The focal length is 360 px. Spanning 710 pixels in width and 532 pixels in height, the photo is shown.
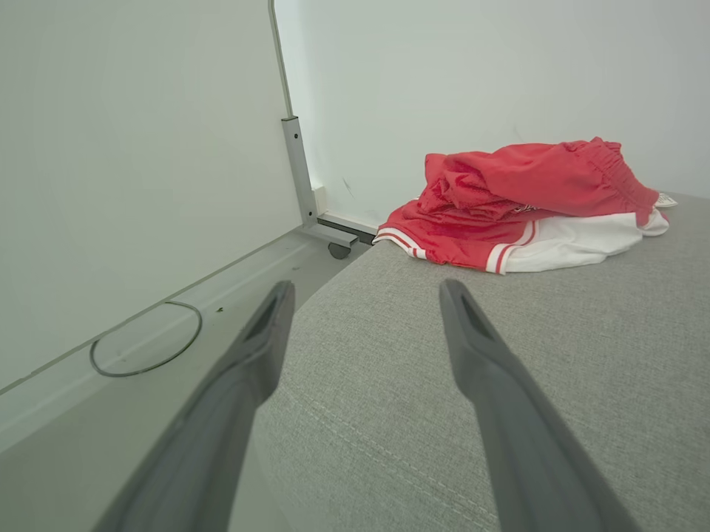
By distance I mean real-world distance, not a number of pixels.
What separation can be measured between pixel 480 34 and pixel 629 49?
0.242m

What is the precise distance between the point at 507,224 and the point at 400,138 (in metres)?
0.560

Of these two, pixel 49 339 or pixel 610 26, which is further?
pixel 49 339

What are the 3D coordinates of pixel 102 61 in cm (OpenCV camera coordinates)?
(-41.8, -34.0, 60.5)

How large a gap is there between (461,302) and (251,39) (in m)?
0.899

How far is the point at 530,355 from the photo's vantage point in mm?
252

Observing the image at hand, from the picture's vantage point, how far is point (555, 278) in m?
0.307

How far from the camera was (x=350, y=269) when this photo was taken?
39.7cm

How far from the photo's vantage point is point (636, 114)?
0.566 m

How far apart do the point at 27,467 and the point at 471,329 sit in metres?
0.840

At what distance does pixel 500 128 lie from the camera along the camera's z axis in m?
0.706

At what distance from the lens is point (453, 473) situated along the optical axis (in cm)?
20.9

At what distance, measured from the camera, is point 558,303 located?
28.4cm

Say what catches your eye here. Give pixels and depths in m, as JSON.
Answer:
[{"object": "garment", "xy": [524, 203], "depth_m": 0.313}]

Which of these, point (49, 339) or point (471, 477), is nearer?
point (471, 477)

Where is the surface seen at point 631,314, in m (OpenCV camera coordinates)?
(0.208, 0.036, 0.260)

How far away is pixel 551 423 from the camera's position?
6.5 centimetres

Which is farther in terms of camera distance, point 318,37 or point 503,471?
point 318,37
